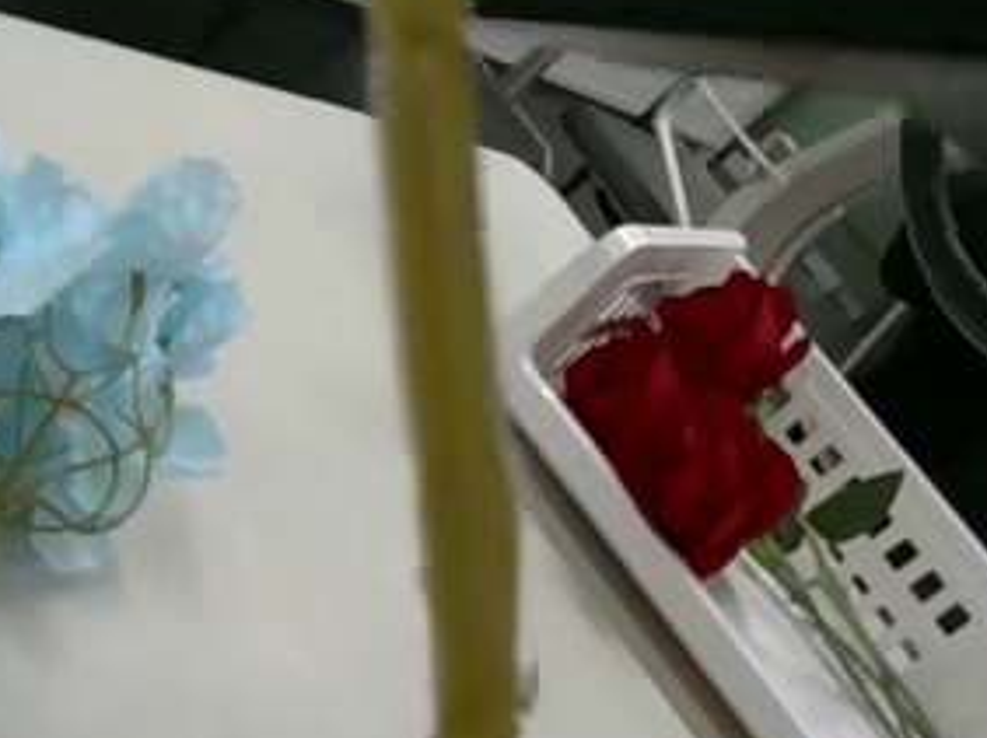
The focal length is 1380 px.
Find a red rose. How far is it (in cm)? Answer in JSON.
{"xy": [743, 337], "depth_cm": 78.6}
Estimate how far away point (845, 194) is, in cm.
270.8
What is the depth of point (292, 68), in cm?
314.5
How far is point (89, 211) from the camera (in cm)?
36.2
